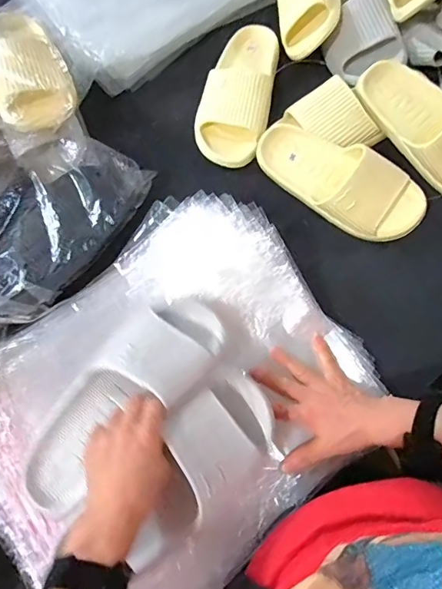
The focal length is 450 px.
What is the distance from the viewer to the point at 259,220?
54.7 centimetres

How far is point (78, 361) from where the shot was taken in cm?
52.6

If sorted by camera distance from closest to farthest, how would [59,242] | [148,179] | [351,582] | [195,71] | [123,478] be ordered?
1. [351,582]
2. [123,478]
3. [59,242]
4. [148,179]
5. [195,71]

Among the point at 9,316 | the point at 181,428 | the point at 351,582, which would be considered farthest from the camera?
the point at 9,316

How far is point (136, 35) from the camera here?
2.328ft

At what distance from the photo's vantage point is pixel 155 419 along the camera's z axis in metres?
0.415

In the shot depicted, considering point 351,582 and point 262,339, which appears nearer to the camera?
point 351,582

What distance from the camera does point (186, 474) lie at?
40.7cm

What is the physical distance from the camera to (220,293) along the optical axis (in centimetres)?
54.8

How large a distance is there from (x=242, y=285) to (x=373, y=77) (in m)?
0.368

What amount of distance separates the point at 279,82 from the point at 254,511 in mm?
660

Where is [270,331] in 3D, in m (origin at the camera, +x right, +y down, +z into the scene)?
(0.062, 0.046, 0.555)

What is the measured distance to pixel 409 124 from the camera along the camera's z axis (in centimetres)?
63.3

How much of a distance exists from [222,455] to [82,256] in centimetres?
28.9

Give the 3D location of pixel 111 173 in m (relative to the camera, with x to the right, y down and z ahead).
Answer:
(-0.153, -0.168, 0.618)

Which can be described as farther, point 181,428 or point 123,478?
point 181,428

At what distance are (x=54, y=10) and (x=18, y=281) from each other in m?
0.526

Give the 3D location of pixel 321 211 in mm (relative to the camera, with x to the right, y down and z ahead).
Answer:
(140, -116, 621)

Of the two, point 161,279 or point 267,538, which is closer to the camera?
point 267,538

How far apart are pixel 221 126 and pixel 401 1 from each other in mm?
318

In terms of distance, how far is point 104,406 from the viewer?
482 millimetres

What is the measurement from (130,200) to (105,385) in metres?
0.260

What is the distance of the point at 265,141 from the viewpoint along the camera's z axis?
0.631 m
